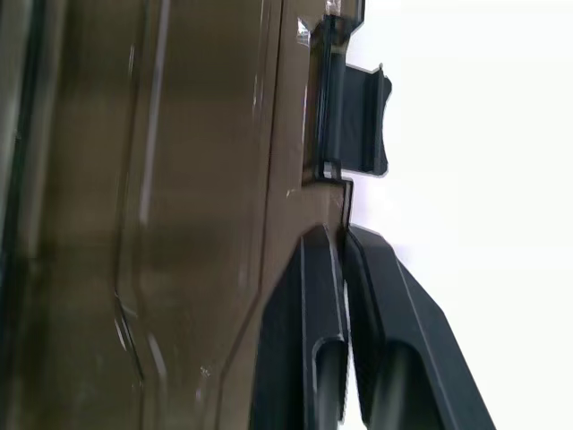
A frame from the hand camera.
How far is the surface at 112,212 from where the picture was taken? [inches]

Close to 4in.

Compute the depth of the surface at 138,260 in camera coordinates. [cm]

Close to 10cm.

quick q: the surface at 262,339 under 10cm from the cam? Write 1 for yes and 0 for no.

1

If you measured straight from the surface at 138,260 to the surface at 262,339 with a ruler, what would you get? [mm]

Estimated: 54mm.

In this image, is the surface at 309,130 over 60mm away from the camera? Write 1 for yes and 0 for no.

1

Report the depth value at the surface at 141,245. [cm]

The camera is 10cm from the surface at 141,245.

